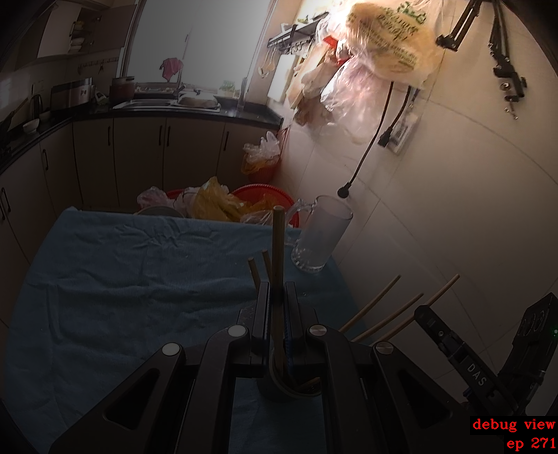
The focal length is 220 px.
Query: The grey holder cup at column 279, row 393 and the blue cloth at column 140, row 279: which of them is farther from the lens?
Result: blue cloth
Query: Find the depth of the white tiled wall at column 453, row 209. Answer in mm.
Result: 315
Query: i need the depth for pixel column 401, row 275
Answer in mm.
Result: 437
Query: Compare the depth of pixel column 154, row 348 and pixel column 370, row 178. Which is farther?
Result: pixel column 370, row 178
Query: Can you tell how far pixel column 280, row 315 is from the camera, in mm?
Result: 118
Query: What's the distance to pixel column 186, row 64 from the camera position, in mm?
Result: 1210
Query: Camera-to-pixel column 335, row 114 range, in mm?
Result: 504
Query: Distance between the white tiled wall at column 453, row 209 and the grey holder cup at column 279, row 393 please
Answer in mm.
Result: 432
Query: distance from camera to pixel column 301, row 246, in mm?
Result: 441
